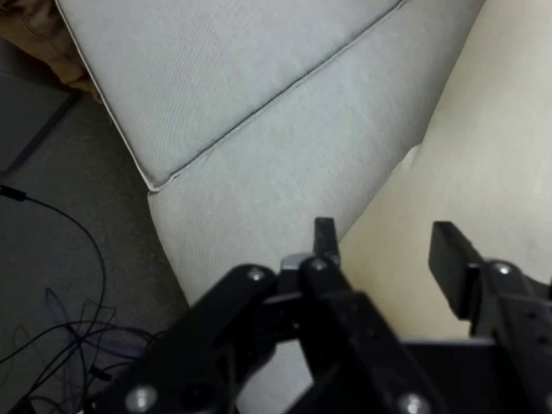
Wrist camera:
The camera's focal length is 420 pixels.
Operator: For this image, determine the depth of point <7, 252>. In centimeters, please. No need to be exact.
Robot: 150 centimeters
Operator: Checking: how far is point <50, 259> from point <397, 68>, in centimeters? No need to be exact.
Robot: 131 centimeters
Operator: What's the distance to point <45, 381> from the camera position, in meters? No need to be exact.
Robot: 1.36 meters
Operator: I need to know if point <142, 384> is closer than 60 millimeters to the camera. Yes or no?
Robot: no
